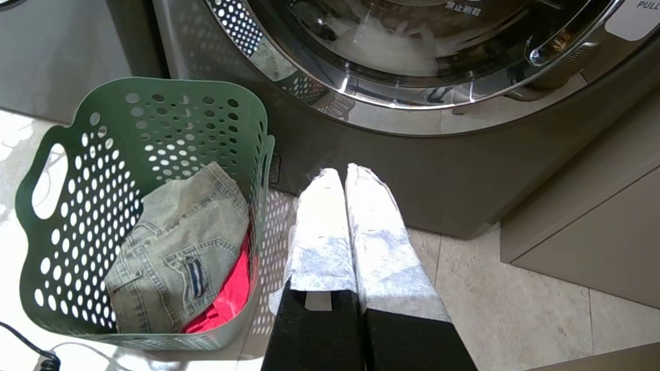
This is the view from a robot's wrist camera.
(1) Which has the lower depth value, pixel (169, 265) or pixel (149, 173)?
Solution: pixel (169, 265)
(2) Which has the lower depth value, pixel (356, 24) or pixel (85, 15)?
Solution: pixel (356, 24)
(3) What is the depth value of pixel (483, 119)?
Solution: 57.2 cm
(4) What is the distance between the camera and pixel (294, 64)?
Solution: 57.0 cm
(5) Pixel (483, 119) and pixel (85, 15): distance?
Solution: 61.3 cm
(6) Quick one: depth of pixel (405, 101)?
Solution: 57.7 cm
